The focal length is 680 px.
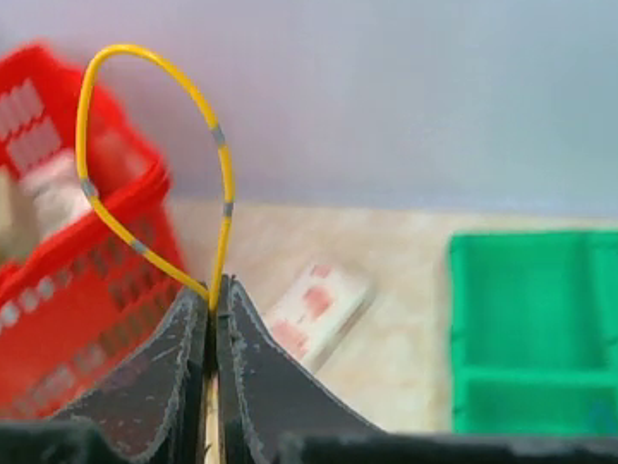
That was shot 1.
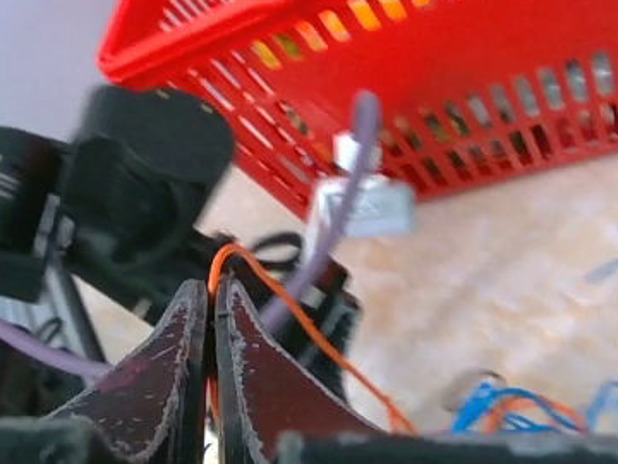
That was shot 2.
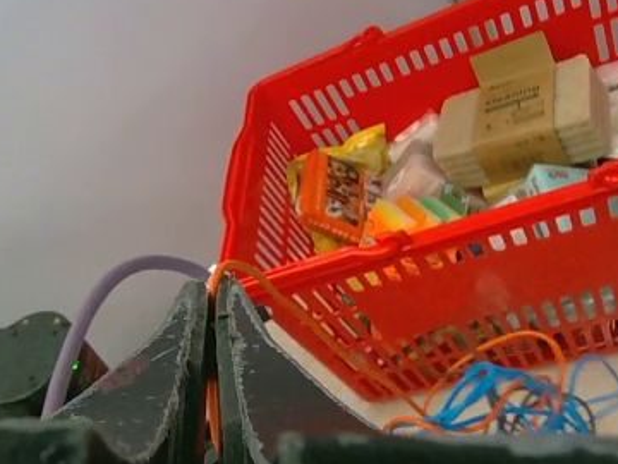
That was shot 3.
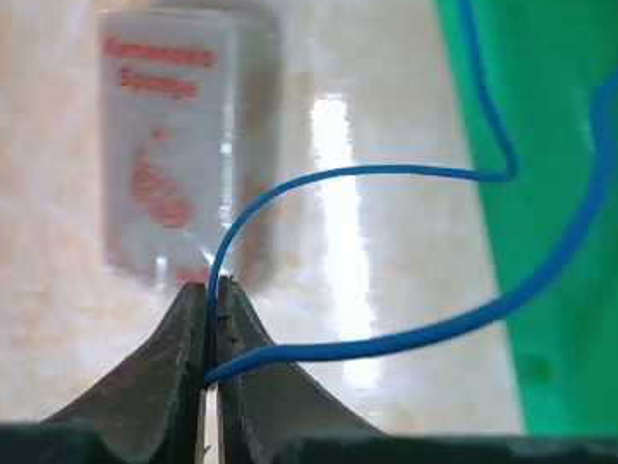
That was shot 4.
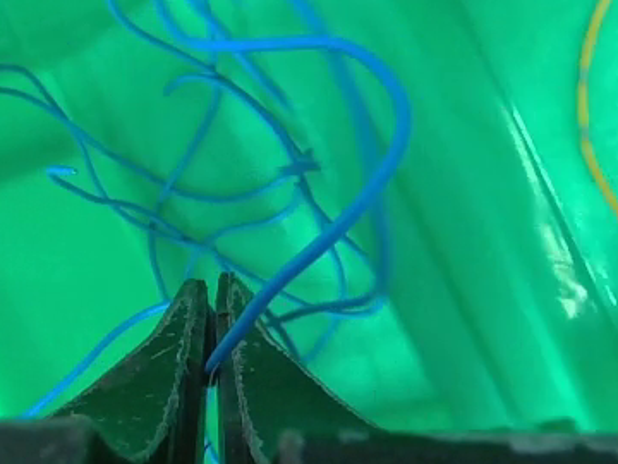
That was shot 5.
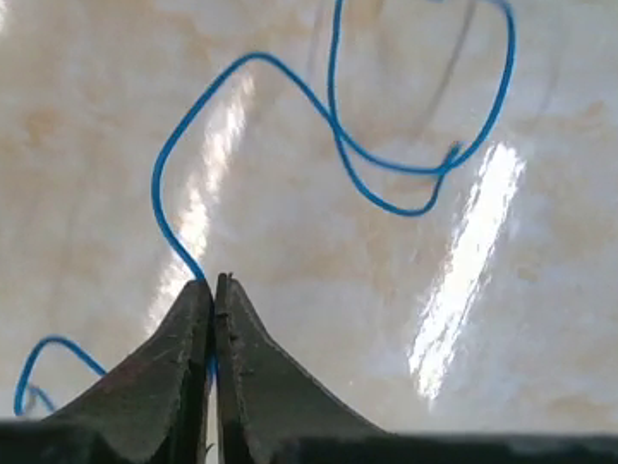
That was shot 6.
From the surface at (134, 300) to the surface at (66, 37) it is 0.092 metres.
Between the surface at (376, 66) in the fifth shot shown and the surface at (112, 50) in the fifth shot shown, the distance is 0.129 metres.
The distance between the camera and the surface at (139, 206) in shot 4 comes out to 0.265 metres.
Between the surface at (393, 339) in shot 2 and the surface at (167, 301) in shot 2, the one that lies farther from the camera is the surface at (393, 339) in shot 2.
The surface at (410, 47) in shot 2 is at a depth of 0.396 metres.
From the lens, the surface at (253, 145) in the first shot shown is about 0.763 metres away.
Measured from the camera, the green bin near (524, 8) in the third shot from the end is 0.139 metres away.
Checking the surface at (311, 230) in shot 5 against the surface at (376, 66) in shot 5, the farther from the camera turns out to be the surface at (311, 230) in shot 5.
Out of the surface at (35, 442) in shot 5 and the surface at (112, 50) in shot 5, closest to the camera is the surface at (35, 442) in shot 5.
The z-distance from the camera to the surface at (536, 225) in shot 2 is 0.489 metres.
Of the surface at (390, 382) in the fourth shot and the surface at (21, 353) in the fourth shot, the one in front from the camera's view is the surface at (390, 382) in the fourth shot.
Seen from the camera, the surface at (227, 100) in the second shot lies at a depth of 0.431 metres.
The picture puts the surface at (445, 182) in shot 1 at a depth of 0.734 metres.
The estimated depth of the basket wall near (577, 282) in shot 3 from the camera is 0.542 metres.
